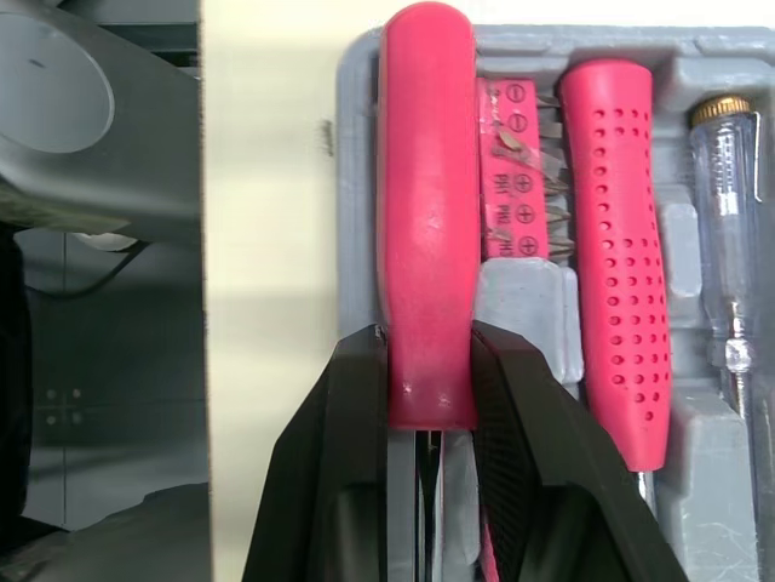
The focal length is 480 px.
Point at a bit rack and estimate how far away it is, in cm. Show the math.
Position in the image: (515, 183)
Endpoints: (510, 79), (516, 257)
Size in the image = sqrt((516 - 510)^2 + (257 - 79)^2) = 178 px
Physical size ≈ 4.5 cm
Depth = focal length * physical size / size in the image = 480 * 4.5 / 178 = 12.1 cm
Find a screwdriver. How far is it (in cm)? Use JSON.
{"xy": [425, 218], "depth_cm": 9.0}
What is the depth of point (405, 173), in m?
0.091
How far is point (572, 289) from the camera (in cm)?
11.5
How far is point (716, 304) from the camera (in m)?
0.122
